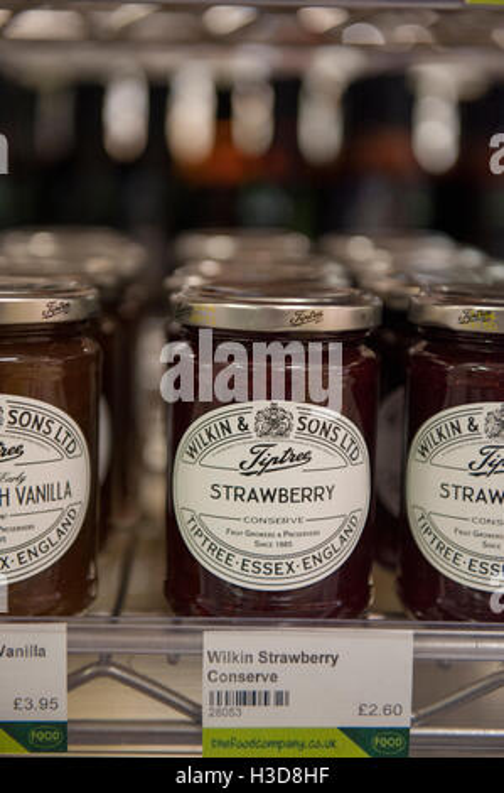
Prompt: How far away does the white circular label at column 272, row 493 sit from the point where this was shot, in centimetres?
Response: 48 cm or so.

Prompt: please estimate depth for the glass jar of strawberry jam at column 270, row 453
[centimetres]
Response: It's 48 cm away.

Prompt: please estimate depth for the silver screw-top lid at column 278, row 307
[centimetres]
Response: Estimated at 49 cm.

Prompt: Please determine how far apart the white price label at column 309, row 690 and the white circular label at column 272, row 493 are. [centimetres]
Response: 6 cm

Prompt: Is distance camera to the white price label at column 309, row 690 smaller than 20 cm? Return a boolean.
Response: False

